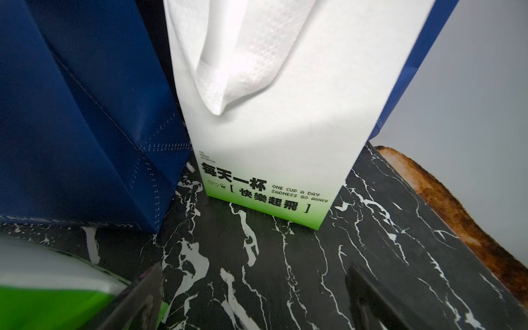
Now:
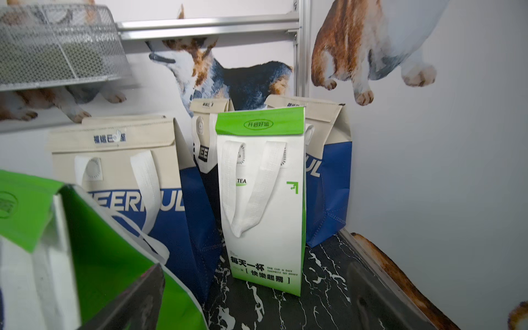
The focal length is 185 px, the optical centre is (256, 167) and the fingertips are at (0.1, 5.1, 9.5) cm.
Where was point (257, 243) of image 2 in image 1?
[261, 138]
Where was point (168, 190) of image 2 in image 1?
out of view
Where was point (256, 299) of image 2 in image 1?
[246, 231]
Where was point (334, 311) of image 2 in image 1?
[371, 254]
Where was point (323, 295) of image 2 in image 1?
[352, 229]
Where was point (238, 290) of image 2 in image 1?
[216, 216]
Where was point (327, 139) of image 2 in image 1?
out of view
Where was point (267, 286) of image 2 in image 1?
[265, 212]
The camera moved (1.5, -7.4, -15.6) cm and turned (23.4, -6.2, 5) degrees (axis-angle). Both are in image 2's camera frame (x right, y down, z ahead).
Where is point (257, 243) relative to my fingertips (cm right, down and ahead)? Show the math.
In image 1: (261, 138)
Lens distortion: small, but non-square pixels can throw off triangulation
Depth: about 27.6 cm
Right of the camera: about 0.1 cm
Down from the camera: about 10.6 cm
Offset = (right, down, depth) - fingertips = (0.1, 10.6, 27.6) - (0.1, 5.1, 9.5) = (0.0, 5.5, 18.1) cm
Between the fingers? no
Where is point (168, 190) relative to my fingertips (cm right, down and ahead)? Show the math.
In image 1: out of view, so can't triangulate
Depth: about 24.6 cm
Right of the camera: about -11.7 cm
Down from the camera: about 2.8 cm
Offset = (right, down, depth) - fingertips = (-11.7, 2.8, 24.6) - (0.1, 5.1, 9.5) = (-11.8, -2.3, 15.1) cm
Between the fingers? no
